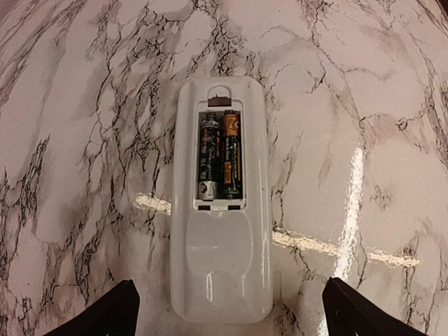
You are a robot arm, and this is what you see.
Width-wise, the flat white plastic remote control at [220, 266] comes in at 4.7 cm.
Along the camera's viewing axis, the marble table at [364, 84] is 14.7 cm out.
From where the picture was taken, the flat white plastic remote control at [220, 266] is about 9.7 cm away.
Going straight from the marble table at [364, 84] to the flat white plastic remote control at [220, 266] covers 15.6 cm.
